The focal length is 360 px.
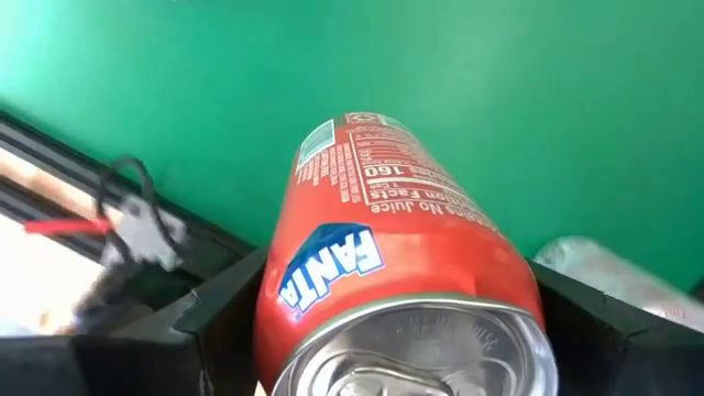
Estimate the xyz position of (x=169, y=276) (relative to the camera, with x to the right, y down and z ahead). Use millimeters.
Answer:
(-124, 50, 237)

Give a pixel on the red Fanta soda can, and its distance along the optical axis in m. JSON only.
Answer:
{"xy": [402, 279], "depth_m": 0.060}

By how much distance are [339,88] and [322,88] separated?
13 mm

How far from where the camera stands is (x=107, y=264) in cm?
29.5

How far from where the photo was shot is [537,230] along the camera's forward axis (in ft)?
0.960

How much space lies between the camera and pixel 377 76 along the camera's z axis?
0.270 m

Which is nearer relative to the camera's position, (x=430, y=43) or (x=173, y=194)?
(x=430, y=43)

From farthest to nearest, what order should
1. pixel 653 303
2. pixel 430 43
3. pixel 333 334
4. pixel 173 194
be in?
pixel 173 194, pixel 430 43, pixel 653 303, pixel 333 334

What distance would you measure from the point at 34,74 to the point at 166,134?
11.5 centimetres

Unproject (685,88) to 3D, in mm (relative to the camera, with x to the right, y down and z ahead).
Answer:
(245, -84, 261)

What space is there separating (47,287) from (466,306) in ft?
1.300

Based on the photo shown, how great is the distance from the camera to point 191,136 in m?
0.289

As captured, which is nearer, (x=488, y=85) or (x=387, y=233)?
(x=387, y=233)

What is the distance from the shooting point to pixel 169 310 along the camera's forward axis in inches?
2.60

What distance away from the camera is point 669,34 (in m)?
0.253

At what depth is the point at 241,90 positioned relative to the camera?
0.278 m

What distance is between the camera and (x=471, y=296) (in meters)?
0.060

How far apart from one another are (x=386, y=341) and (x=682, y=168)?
1.088 ft
